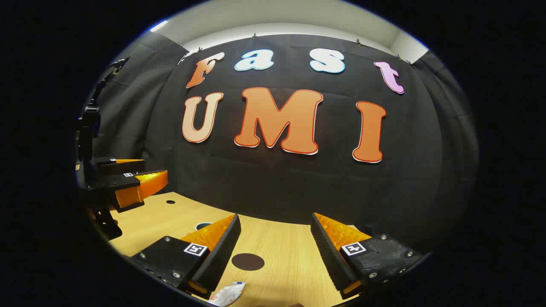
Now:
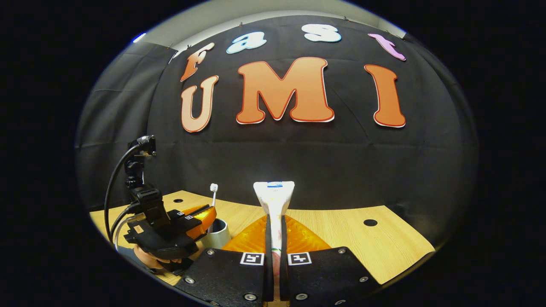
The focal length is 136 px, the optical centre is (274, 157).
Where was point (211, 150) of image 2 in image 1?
[207, 162]
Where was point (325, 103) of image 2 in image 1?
[312, 138]
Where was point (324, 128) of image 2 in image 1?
[307, 159]
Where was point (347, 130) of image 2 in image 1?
[326, 162]
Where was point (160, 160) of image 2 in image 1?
[157, 161]
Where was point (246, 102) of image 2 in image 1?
[245, 126]
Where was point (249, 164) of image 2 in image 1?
[239, 180]
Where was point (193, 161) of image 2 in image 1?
[188, 169]
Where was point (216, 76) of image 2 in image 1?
[221, 94]
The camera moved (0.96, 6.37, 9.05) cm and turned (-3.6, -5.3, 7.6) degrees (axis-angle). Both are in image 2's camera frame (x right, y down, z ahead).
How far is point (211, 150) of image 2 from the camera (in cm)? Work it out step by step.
Same point in image 1: (207, 162)
Lens distortion: too large to triangulate
Estimated depth ≈ 55.4 cm
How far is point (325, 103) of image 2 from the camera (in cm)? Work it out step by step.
Same point in image 1: (312, 138)
Lens distortion: too large to triangulate
Estimated depth ≈ 39.5 cm
